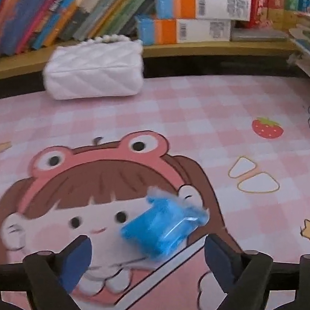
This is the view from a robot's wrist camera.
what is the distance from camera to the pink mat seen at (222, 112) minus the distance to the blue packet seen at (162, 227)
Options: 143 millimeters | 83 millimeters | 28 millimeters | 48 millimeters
143 millimeters
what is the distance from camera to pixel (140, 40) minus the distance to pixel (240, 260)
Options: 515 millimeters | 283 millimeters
283 millimeters
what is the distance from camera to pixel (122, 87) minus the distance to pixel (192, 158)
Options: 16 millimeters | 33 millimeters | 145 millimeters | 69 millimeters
69 millimeters
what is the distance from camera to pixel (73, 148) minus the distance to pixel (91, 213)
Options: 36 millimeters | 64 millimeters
64 millimeters
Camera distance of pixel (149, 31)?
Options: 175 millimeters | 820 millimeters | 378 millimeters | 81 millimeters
378 millimeters
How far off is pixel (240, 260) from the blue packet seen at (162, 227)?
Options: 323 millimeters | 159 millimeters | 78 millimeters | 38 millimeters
78 millimeters
